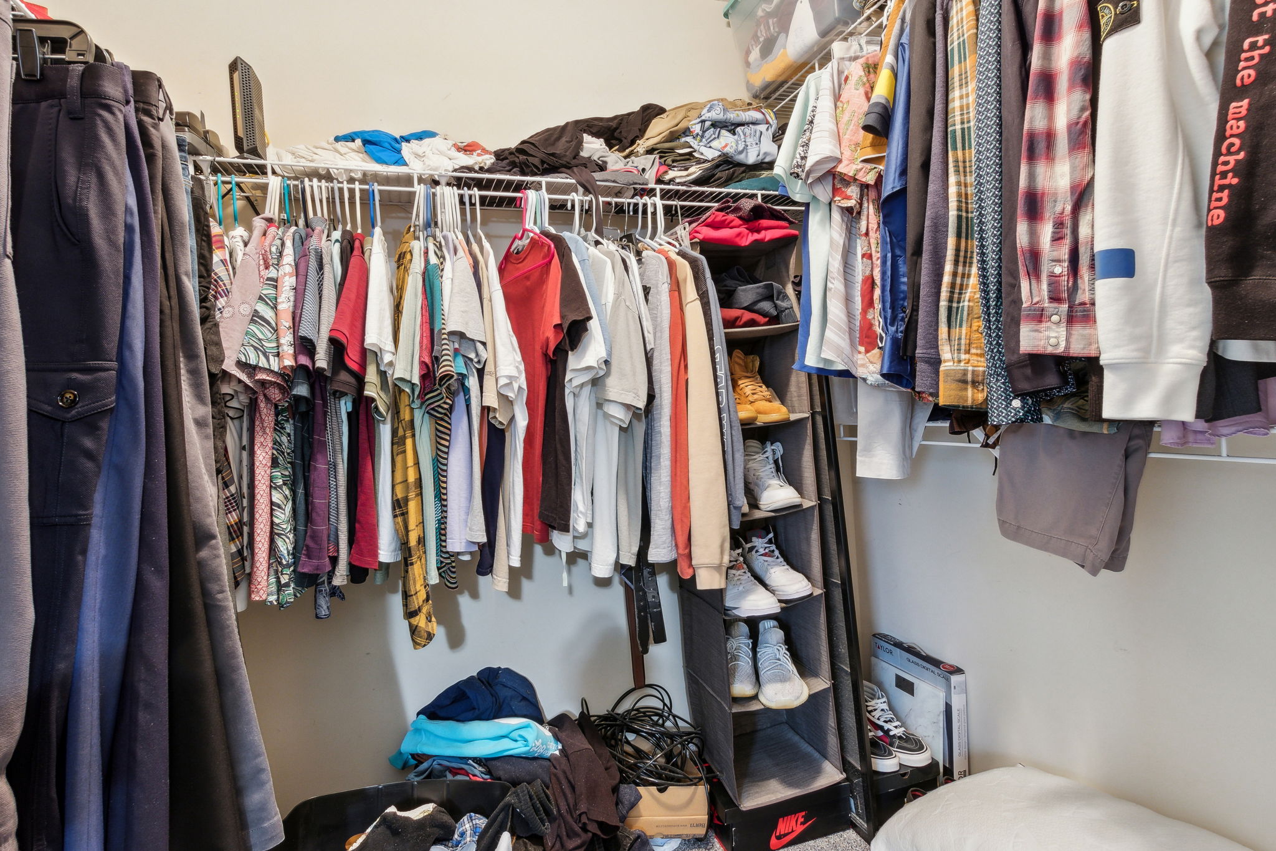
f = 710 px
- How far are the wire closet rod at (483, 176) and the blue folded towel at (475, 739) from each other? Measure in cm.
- Straight line: 140.1 cm.
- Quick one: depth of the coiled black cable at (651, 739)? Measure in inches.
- The camera is 77.7 in from the coiled black cable at (651, 739).
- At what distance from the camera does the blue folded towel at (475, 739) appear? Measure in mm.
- About 1822 mm.
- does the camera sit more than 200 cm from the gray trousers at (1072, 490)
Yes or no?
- No.
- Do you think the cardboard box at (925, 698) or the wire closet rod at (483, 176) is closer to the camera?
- That would be the wire closet rod.
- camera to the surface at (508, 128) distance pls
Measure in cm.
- The depth is 207.7 cm.
